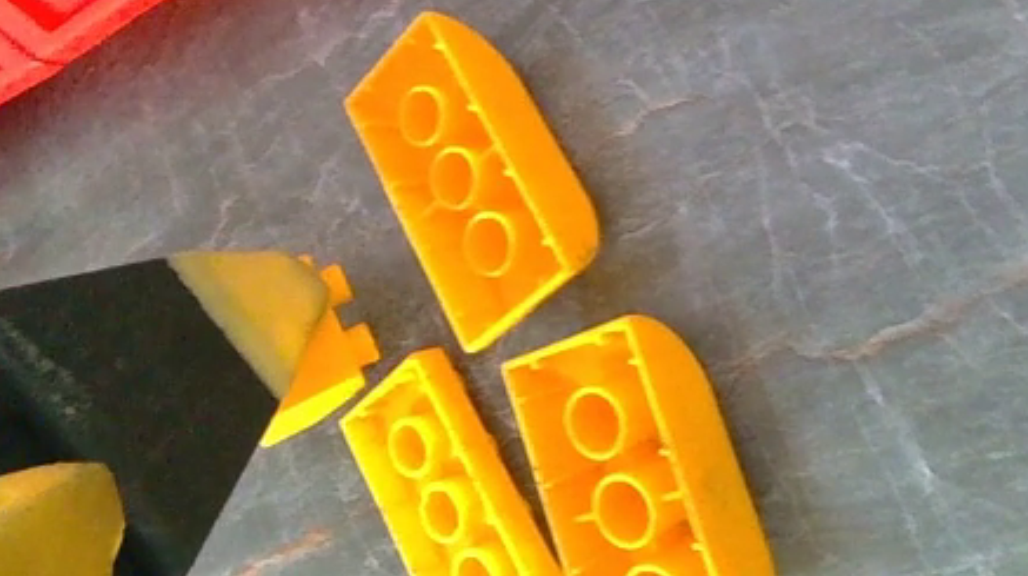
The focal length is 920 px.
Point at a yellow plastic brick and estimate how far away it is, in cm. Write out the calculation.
Position in the image: (652, 518)
Opposite edges: (558, 546), (745, 487)
Size in pixels = √((745 - 558)² + (546 - 487)²) = 196 px
Real size ≈ 3.6 cm
Distance = focal length × real size / size in pixels = 920 × 3.6 / 196 = 16.9 cm
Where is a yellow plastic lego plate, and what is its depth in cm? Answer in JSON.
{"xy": [485, 572], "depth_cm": 20.0}
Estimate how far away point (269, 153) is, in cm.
25.8
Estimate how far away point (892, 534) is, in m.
0.157
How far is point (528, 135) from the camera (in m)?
0.188
